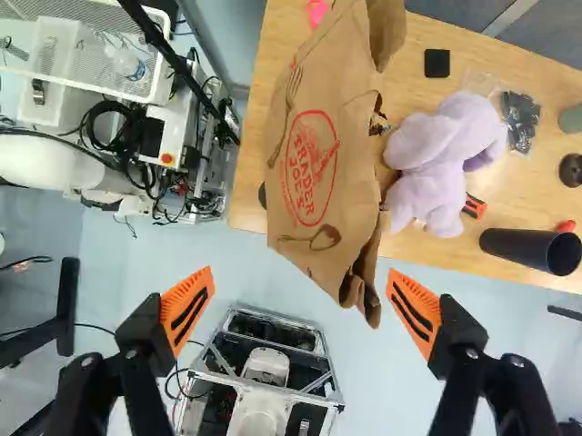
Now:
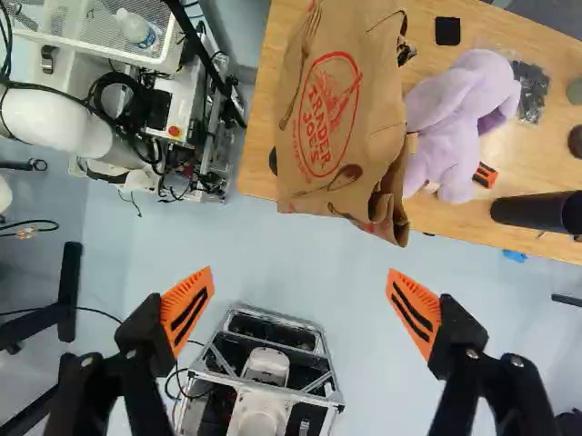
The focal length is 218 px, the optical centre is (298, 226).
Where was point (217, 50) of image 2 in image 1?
[210, 75]
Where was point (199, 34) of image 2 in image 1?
[191, 62]
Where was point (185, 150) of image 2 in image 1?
[178, 173]
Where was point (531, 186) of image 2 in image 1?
[521, 216]
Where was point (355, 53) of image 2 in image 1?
[333, 119]
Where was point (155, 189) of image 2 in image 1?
[149, 212]
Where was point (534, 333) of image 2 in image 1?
[530, 345]
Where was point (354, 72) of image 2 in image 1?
[333, 136]
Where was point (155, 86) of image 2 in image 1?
[148, 114]
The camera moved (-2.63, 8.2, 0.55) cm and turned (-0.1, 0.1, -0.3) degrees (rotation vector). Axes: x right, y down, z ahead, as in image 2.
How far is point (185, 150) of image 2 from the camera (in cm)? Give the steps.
In image 1: (178, 173)
Lens distortion: small
Without the rotation = (178, 173) rotated by (0.1, -0.1, 0.3) degrees = (178, 172)
Disparity in y = 172 − 150 = 22 px
Pixels from centre = 172 − 226 = -54 px
Depth = (focal length × move down − pixels from centre × move ahead) / disparity = (218 × 8.2 − (-54) × 0.55) / 22 = (1787.6 − (-29.7)) / 22 = 1817.3 / 22 = 82.6 cm
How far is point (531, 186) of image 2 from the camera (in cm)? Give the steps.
In image 1: (521, 216)
Lens distortion: too large to triangulate
Estimated depth ≈ 56.3 cm
